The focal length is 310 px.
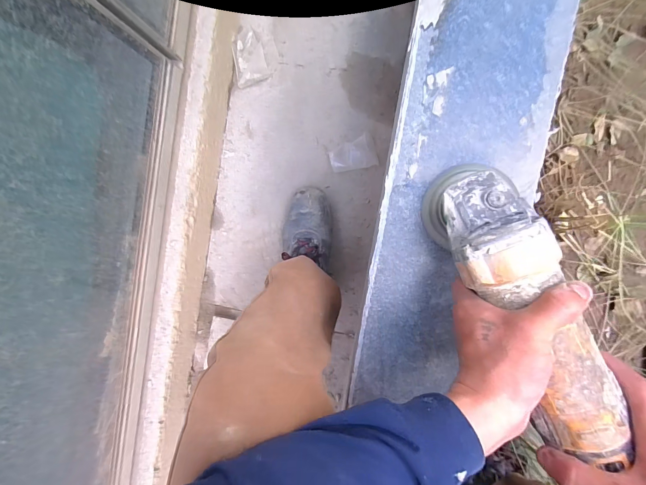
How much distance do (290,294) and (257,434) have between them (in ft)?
0.54

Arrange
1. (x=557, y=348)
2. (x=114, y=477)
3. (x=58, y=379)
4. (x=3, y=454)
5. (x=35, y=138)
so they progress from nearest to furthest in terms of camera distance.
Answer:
1. (x=557, y=348)
2. (x=35, y=138)
3. (x=3, y=454)
4. (x=58, y=379)
5. (x=114, y=477)

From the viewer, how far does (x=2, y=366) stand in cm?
40.3

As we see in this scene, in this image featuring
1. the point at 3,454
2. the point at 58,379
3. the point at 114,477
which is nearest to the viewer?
the point at 3,454

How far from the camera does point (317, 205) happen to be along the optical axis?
66.7cm

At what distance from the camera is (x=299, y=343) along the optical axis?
34.1 centimetres

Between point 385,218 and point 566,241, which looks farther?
point 566,241

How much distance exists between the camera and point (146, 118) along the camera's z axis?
0.56 metres

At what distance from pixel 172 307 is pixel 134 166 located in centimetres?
31.2

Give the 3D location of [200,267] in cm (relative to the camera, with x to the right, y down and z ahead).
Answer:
(-29.3, 5.9, 75.1)

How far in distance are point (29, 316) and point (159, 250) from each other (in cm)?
26.1

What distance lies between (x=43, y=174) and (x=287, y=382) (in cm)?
41.6

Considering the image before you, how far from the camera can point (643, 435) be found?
0.22 m

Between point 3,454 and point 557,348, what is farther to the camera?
point 3,454

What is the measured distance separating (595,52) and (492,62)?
19.2 centimetres

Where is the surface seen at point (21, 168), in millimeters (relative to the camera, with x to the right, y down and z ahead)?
(-364, -89, 379)

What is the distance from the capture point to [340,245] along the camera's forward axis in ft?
2.43

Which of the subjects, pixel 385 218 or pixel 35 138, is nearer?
pixel 385 218

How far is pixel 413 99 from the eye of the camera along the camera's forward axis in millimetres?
332

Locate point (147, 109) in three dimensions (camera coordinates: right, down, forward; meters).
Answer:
(-0.313, -0.236, 0.558)

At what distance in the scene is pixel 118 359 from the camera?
0.60m

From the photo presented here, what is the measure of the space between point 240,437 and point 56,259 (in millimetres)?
400

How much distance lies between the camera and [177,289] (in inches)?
27.25
